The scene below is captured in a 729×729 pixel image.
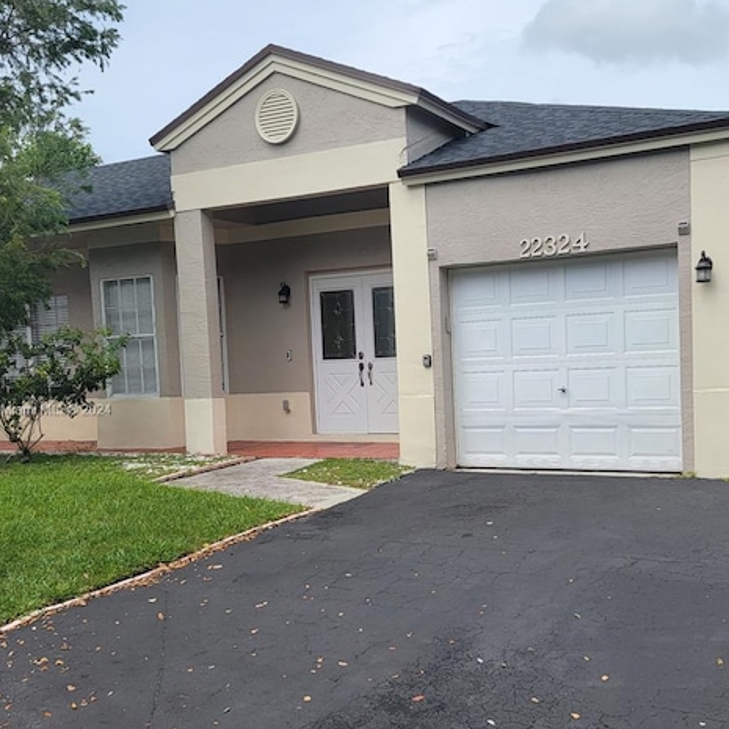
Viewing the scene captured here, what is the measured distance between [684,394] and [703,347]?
51cm

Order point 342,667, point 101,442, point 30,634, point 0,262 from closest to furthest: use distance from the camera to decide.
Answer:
point 342,667 < point 30,634 < point 0,262 < point 101,442

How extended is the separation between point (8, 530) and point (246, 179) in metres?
5.61

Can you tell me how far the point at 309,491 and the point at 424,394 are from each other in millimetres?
1927

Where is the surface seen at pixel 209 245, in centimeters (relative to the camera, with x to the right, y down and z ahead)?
(-204, -156, 1175)

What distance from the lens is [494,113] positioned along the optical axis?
40.6ft

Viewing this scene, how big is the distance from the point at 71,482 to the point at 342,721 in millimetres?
6419

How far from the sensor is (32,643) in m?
5.04

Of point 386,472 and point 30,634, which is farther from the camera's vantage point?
point 386,472

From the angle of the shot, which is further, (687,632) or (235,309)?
(235,309)

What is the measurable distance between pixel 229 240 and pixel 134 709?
1001cm

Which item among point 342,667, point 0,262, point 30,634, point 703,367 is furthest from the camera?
point 0,262

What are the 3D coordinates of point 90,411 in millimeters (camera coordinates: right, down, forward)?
(-4225, 736, 13735)

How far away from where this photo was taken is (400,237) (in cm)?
1019

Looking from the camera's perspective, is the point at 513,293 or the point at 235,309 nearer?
the point at 513,293

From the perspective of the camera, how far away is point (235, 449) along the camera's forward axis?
41.2ft

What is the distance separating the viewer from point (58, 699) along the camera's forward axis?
4229 mm

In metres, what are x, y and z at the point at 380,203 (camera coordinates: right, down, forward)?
(0.22, -2.21, 12.16)

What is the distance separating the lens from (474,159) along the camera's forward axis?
375 inches

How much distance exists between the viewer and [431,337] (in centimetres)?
998

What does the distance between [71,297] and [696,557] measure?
37.1 ft

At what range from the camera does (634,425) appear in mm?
9012

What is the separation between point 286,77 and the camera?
35.6ft
